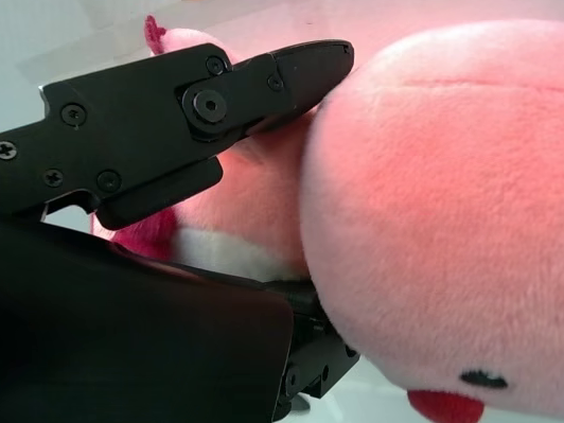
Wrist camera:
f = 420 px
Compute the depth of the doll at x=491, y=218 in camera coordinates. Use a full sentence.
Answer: The range from the camera to the doll at x=491, y=218 is 3 inches.
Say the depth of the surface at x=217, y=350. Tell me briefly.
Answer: The surface at x=217, y=350 sits 3 inches from the camera.
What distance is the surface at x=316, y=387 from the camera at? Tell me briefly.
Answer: The depth of the surface at x=316, y=387 is 4 inches.
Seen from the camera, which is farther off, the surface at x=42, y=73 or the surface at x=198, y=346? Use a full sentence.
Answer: Out of the surface at x=42, y=73 and the surface at x=198, y=346, the one further from the camera is the surface at x=42, y=73.
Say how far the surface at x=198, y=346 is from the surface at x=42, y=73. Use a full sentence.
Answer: The surface at x=42, y=73 lies at a distance from the surface at x=198, y=346 of about 8 inches.
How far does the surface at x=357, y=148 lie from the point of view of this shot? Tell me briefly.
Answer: The scene depth at the surface at x=357, y=148 is 3 inches.
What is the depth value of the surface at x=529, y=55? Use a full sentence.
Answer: In camera coordinates, the surface at x=529, y=55 has a depth of 3 inches.
